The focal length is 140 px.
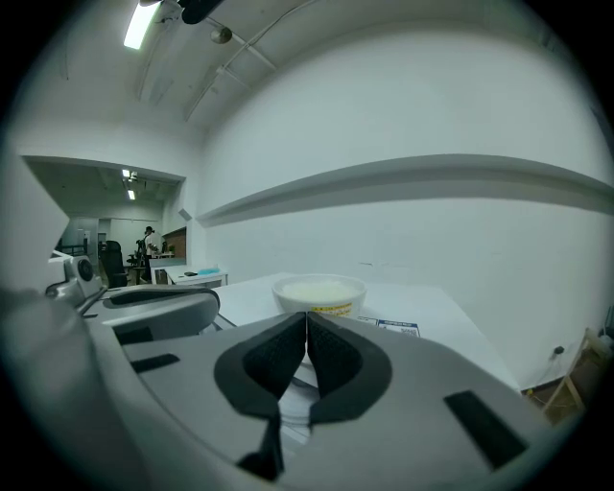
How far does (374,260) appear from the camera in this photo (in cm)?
70.3

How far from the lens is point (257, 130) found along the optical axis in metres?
0.990

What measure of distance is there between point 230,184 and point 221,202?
0.713ft

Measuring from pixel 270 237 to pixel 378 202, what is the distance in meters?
0.789

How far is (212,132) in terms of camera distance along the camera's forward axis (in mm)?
1556

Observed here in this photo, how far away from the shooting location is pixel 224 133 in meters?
1.334

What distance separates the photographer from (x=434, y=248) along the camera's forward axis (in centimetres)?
55.0

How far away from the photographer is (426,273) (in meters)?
0.569

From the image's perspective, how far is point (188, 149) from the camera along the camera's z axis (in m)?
1.557

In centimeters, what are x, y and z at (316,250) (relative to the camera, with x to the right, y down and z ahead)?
(5.2, 4.5, 88.5)

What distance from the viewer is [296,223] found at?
95.9cm

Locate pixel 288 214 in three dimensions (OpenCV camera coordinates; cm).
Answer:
(-13.6, -20.4, 99.6)

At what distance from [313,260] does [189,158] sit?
2.333 m

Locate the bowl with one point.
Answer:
[318,292]

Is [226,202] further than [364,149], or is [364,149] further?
[226,202]

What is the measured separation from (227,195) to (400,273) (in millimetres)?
1429

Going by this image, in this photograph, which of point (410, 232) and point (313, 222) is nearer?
point (410, 232)
